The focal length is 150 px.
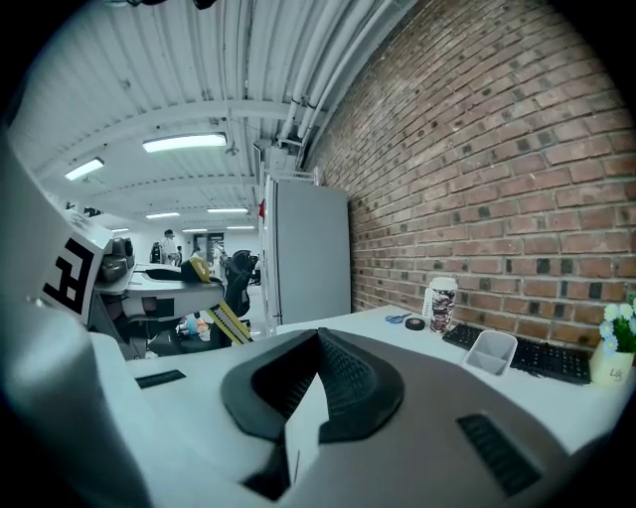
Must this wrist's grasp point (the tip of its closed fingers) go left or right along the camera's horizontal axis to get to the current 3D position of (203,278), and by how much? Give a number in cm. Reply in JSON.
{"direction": "left", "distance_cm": 12.7}

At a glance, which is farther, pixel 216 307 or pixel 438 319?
pixel 438 319

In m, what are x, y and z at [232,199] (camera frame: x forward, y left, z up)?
(3.533, 2.294, 1.469)

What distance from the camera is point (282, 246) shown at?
0.838 metres

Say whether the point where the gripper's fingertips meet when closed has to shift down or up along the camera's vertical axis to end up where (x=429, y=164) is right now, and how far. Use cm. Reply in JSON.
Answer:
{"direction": "up", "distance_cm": 43.0}

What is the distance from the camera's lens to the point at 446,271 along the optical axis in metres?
0.465

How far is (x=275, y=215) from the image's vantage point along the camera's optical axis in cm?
82.7

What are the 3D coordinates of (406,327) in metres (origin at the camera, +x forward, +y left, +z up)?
(0.471, -0.321, -0.265)

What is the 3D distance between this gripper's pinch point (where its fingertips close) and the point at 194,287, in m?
0.122

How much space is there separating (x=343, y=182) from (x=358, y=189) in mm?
242

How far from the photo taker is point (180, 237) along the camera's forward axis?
3158 mm

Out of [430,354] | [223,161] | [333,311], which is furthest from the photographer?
[223,161]

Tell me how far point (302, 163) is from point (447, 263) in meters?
2.535

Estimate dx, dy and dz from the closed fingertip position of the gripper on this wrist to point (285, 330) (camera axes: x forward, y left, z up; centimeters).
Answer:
(41.6, 11.7, -23.1)

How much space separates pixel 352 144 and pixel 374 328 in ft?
3.992

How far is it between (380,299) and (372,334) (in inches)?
16.03

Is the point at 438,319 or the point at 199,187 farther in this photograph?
the point at 199,187

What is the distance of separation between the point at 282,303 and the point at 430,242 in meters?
0.798

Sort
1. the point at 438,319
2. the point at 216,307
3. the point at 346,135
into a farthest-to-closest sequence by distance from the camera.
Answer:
the point at 346,135
the point at 438,319
the point at 216,307

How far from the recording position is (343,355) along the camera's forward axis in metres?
0.075

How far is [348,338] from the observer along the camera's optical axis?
91 millimetres

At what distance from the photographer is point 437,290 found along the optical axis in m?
0.386

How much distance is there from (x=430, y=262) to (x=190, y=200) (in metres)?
4.931

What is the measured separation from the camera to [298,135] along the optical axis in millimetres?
1486

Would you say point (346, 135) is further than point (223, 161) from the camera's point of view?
No

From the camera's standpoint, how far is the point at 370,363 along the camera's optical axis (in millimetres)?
61

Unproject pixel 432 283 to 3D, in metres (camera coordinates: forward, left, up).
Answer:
(0.408, -0.362, -0.089)
